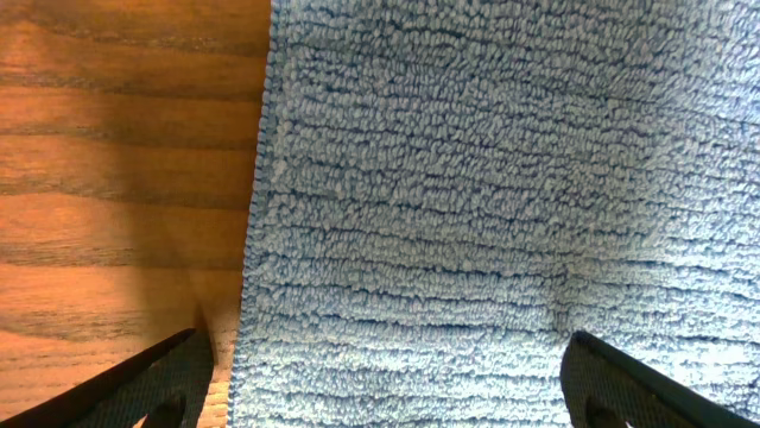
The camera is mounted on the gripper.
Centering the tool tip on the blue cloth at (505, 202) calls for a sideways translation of 0.030 m right.
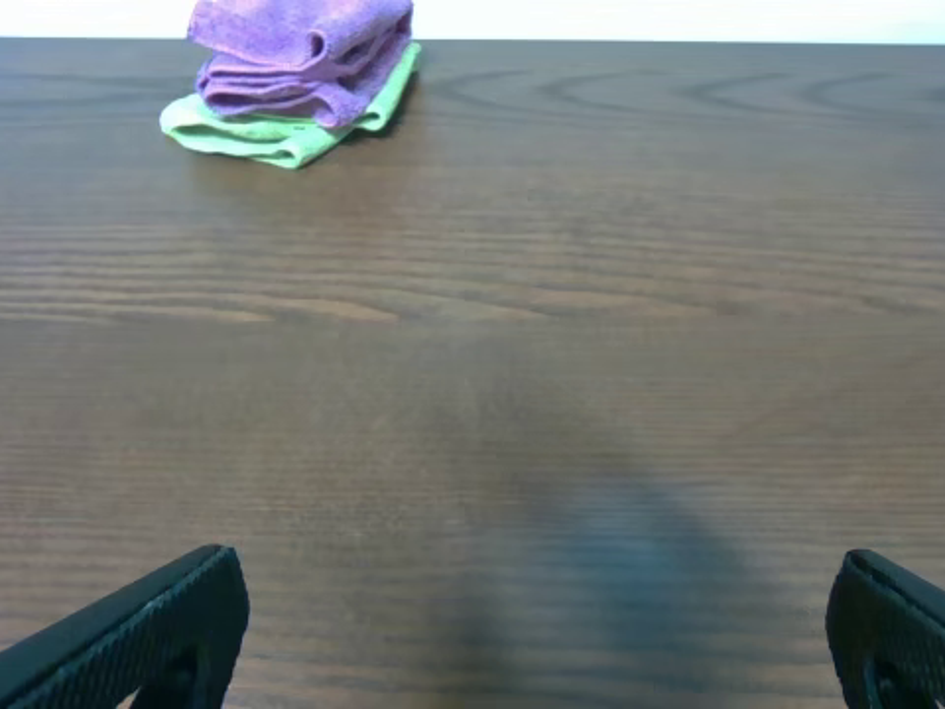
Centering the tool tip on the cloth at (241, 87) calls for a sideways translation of 0.176 m left.
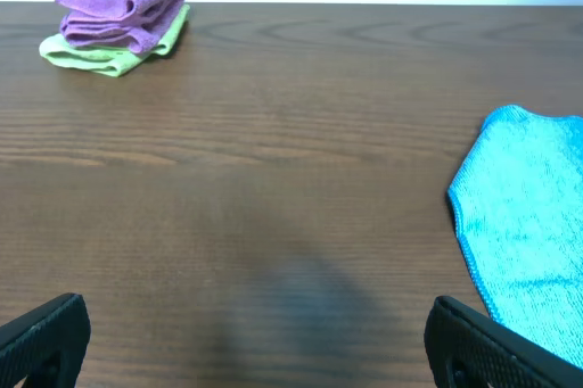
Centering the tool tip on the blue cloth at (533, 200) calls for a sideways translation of 0.226 m right.
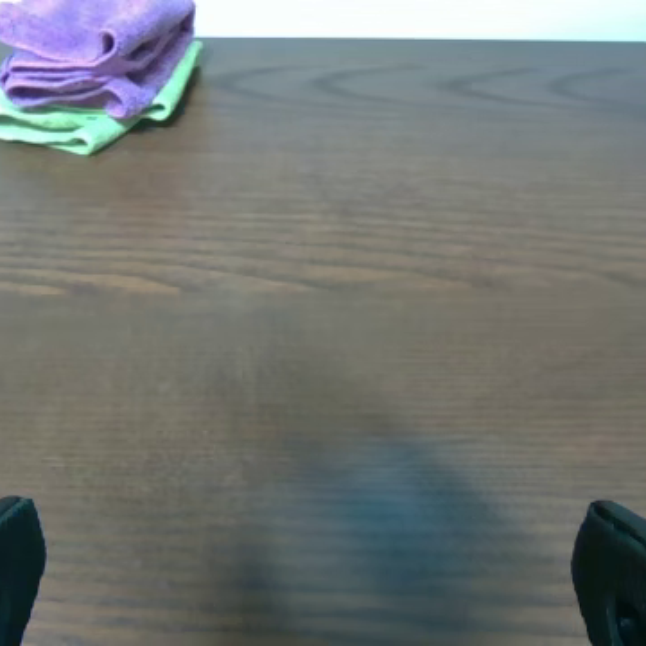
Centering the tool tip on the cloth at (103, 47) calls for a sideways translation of 0.134 m left.
